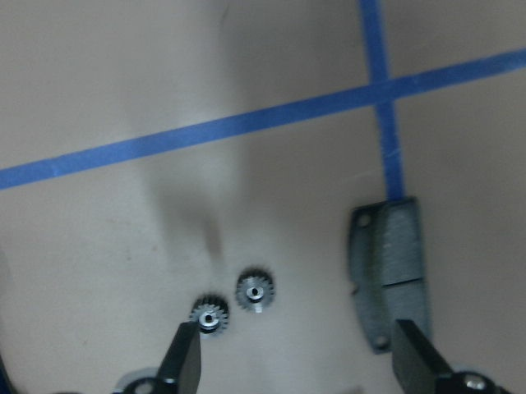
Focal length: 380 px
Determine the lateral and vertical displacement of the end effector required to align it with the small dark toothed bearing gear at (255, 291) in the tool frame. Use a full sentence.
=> To line the gripper up with the small dark toothed bearing gear at (255, 291), it should move 0.018 m left and 0.002 m up.
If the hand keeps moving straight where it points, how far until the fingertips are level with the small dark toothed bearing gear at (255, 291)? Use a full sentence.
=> Projected onto the approach axis, the distance from the fingertips to the small dark toothed bearing gear at (255, 291) comes to 0.046 m.
